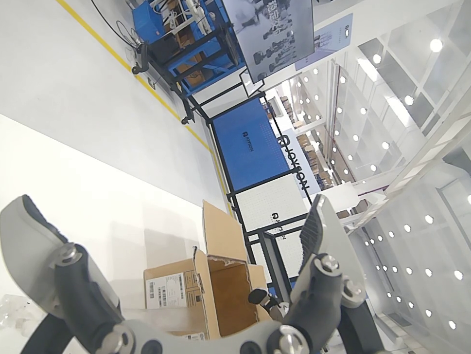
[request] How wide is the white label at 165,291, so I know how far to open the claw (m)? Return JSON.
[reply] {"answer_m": 0.06}
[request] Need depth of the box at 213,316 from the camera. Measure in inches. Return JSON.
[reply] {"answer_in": 17}
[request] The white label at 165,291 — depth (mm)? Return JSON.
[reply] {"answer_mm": 478}
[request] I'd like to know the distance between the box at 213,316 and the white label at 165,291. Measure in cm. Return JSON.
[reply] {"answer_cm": 11}
